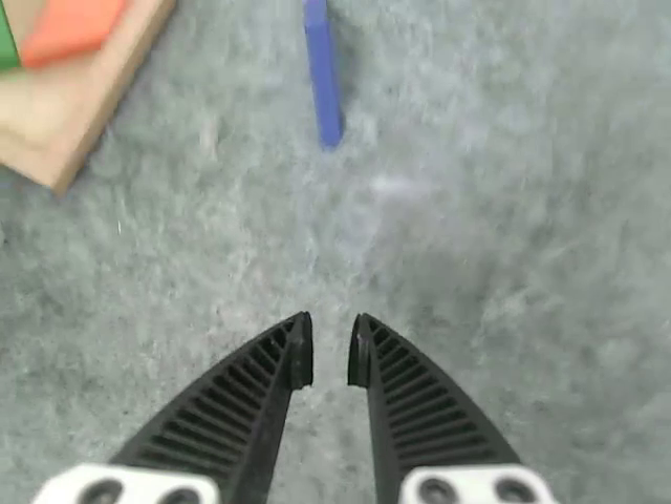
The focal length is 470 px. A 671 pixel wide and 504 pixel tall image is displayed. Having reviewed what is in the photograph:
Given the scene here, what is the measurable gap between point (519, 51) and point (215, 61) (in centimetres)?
13.1

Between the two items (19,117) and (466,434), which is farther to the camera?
(19,117)

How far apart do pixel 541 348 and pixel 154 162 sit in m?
0.18

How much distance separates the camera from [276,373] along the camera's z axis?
107 mm

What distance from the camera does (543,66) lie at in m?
0.21

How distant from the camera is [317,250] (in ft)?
0.64

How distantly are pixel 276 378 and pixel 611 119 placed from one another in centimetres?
19.2

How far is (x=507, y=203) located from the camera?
0.20 meters

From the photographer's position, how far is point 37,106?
18.9cm

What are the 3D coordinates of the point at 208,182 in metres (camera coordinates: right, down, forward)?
(-0.057, -0.029, 0.195)

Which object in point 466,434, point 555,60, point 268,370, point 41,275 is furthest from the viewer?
point 555,60

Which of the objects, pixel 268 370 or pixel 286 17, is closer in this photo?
pixel 268 370

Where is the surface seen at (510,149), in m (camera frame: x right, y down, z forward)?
(0.071, -0.045, 0.206)

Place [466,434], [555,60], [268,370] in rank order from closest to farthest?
[466,434] < [268,370] < [555,60]

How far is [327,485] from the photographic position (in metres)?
0.19

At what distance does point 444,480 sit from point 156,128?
174mm

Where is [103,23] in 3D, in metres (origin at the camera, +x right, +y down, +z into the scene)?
(-0.094, -0.088, 0.183)

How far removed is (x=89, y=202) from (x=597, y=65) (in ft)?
0.74

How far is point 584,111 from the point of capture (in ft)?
0.69

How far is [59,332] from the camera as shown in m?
0.19

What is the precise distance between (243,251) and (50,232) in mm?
76

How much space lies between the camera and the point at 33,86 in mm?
190

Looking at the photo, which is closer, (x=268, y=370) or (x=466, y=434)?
(x=466, y=434)
